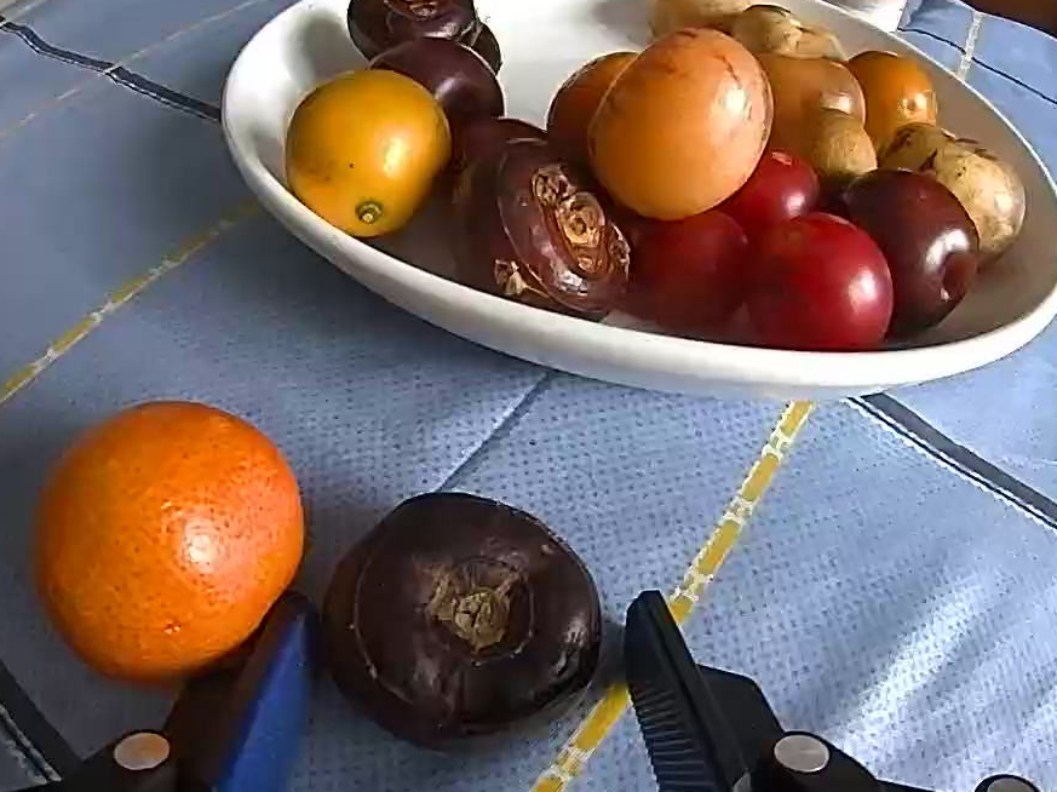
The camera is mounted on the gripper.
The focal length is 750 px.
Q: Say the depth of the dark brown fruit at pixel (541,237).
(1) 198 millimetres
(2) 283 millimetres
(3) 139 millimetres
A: (3) 139 millimetres
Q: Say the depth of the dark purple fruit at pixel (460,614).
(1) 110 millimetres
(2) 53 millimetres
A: (1) 110 millimetres
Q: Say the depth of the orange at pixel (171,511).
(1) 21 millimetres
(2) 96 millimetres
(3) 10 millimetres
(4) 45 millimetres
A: (2) 96 millimetres
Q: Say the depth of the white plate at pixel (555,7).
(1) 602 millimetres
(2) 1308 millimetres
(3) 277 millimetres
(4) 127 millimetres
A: (3) 277 millimetres
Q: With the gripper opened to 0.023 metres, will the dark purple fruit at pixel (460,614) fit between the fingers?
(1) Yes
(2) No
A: (2) No
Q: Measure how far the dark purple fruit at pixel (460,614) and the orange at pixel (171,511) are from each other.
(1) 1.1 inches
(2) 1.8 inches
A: (2) 1.8 inches
